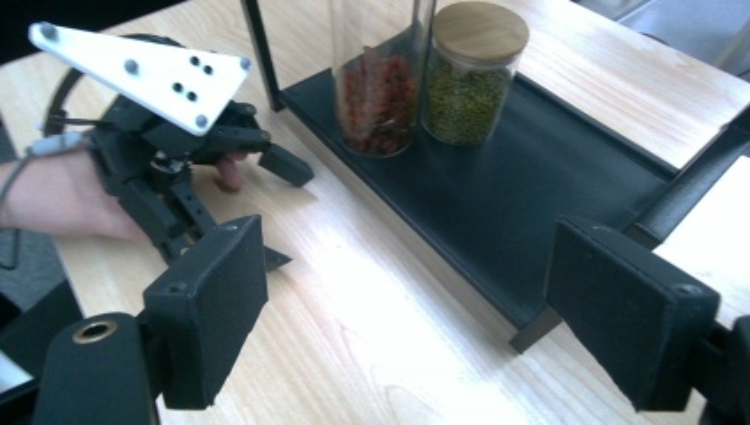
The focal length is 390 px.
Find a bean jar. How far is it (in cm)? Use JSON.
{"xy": [379, 27], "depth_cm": 22.6}
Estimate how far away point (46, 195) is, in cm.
23.9
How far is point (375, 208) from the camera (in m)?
0.302
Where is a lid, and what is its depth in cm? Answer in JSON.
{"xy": [480, 30], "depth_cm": 26.5}
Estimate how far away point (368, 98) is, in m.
0.267
